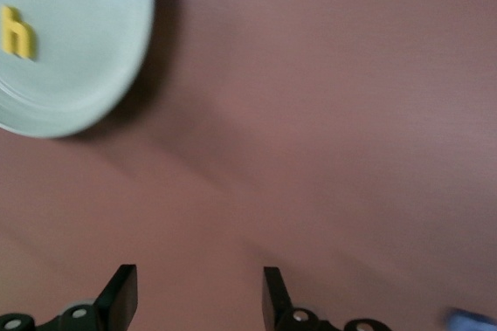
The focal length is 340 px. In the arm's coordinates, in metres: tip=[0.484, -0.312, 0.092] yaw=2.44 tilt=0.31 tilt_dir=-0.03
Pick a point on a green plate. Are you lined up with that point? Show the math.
Green plate: at (103, 81)
Where the gripper would land: (238, 210)
Gap right in the picture ≈ -0.096 m
Gap up in the picture ≈ 0.097 m
Picture right, in the arm's axes = (cos(yaw), sin(yaw)) = (cos(2.44), sin(2.44)) = (-0.764, 0.645)
Picture up, in the arm's axes = (-sin(yaw), cos(yaw)) = (-0.645, -0.764)
Move = gap right · picture right + gap up · picture up = -0.096 · (-0.764, 0.645) + 0.097 · (-0.645, -0.764) = (0.011, -0.136) m
Target = tip + move = (0.484, -0.312) + (0.011, -0.136) = (0.495, -0.448) m
Distance to move = √(0.011² + (-0.136)²) = 0.136 m
Lined up (within 0.02 m)? 0.136 ≥ 0.02, so no
